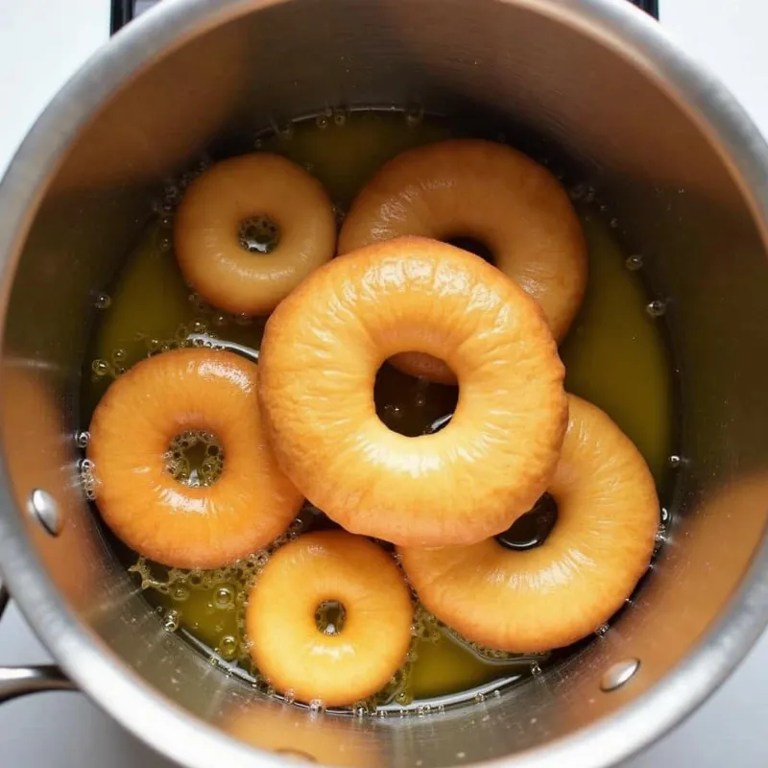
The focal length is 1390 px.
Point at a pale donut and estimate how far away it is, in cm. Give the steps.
Pixel: (343, 404)
Edge pixels: (302, 283), (527, 508)
Size in the image = √((527 − 302)² + (508 − 283)²) = 318 px
True size ≈ 9.1 cm
Distance from the camera = focal length × true size / size in the image = 1390 × 9.1 / 318 = 39.8 cm
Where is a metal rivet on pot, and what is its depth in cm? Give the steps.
Pixel: (45, 511)
Edge pixels: (35, 489), (58, 535)
Size in the image = √((58 − 35)² + (535 − 489)²) = 51 px
True size ≈ 1.5 cm
Distance from the camera = focal length × true size / size in the image = 1390 × 1.5 / 51 = 40.9 cm
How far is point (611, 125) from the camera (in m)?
0.415
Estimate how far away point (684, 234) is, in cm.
42.8
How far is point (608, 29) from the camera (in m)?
0.367
